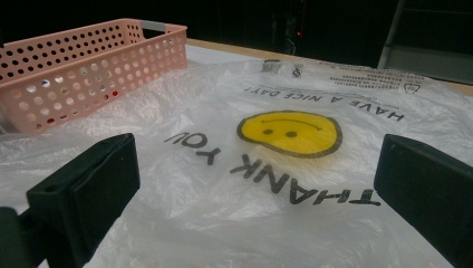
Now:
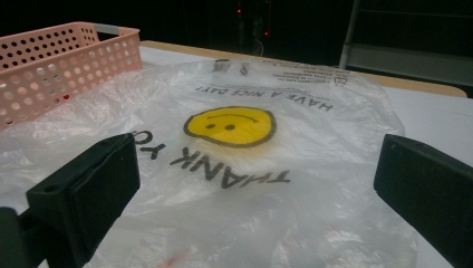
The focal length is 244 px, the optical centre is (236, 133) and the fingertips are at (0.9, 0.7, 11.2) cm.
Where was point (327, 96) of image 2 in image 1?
[396, 104]
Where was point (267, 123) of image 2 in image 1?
[332, 131]
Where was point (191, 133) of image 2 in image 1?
[247, 138]
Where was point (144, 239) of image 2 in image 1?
[215, 260]
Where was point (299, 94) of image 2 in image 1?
[363, 100]
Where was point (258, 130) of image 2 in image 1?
[323, 139]
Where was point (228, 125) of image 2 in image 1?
[288, 132]
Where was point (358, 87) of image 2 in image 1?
[434, 95]
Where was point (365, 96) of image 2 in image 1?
[445, 106]
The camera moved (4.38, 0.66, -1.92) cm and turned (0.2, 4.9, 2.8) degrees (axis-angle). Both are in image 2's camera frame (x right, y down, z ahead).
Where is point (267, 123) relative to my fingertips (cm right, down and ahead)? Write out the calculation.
Match in image 1: (332, 131)
Lens distortion: small
With the camera's turn undone = (332, 131) rotated by (-0.2, -4.9, -2.8) degrees = (308, 128)
Shift in x = 308 - 267 = 41 px
Pixels from centre = 308 - 236 = 72 px
Depth = (focal length * move right - pixels from centre * move ahead) / shift = (244 * 4.38 - 72 * (-1.92)) / 41 = (1068.72 - (-138.24)) / 41 = 1206.96 / 41 = 29.4 cm
Right of the camera = (x - centre x) * depth / focal length = (267 - 236) * 29.4 / 244 = 3.7 cm
Down from the camera = (y - centre y) * depth / focal length = (123 - 133) * 29.4 / 244 = -1.2 cm
Offset = (right, down, depth) - fingertips = (3.7, -1.2, 29.4) - (0.9, 0.7, 11.2) = (2.8, -1.9, 18.2) cm
Between the fingers? no
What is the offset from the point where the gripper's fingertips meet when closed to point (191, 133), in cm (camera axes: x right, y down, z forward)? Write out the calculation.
Match in image 1: (247, 138)
Lens distortion: small
With the camera's turn undone = (247, 138) rotated by (-0.2, -4.9, -2.8) degrees = (226, 139)
Shift in x = 226 - 191 = 35 px
Pixels from centre = 226 - 236 = -10 px
Depth = (focal length * move right - pixels from centre * move ahead) / shift = (244 * 4.38 - (-10) * (-1.92)) / 35 = (1068.72 - 19.2) / 35 = 1049.52 / 35 = 30.0 cm
Right of the camera = (x - centre x) * depth / focal length = (191 - 236) * 30.0 / 244 = -5.5 cm
Down from the camera = (y - centre y) * depth / focal length = (133 - 133) * 30.0 / 244 = 0.0 cm
Offset = (right, down, depth) - fingertips = (-5.5, 0.0, 30.0) - (0.9, 0.7, 11.2) = (-6.4, -0.7, 18.8) cm
Between the fingers? no
